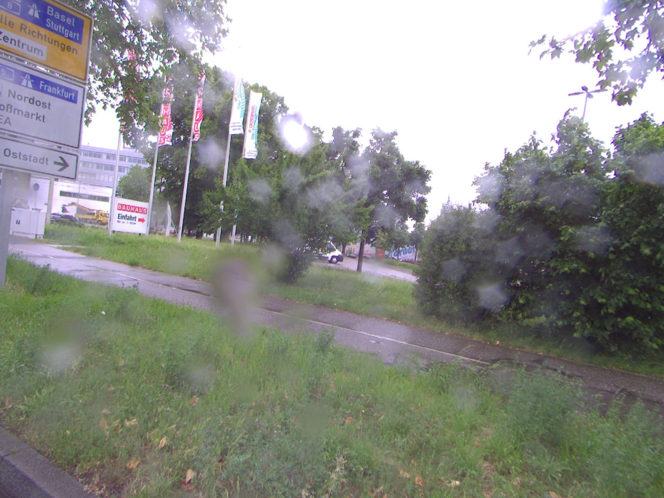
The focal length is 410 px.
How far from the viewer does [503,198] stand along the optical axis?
901cm

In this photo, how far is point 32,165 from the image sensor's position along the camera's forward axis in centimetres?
691

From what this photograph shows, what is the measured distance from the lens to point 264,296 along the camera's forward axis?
11089 millimetres

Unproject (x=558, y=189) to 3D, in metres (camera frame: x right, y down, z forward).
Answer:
(4.61, -1.16, 8.54)

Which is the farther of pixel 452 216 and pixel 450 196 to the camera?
pixel 450 196

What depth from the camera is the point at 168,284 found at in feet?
35.9

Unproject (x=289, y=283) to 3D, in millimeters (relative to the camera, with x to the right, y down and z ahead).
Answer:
(-1428, 1088, 13480)

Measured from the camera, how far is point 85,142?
24.4ft

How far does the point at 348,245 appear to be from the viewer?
12.9m

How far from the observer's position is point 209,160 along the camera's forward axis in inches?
1791

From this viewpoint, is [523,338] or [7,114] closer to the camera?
[7,114]

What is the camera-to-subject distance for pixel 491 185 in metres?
10.2

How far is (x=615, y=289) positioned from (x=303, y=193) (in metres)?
7.53

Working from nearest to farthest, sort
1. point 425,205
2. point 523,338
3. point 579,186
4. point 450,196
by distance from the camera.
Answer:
1. point 579,186
2. point 523,338
3. point 450,196
4. point 425,205

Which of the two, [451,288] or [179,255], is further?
[179,255]

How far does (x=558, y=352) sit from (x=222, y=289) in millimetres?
8274

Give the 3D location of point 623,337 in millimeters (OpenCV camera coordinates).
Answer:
(6176, 1814, 8838)

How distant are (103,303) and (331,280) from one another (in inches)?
390

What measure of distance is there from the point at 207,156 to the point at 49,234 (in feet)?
84.0

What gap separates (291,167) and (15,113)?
6.40 meters

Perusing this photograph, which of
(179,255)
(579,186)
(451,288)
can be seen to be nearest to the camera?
(579,186)

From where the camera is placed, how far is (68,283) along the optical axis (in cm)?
748

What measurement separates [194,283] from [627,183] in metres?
10.5
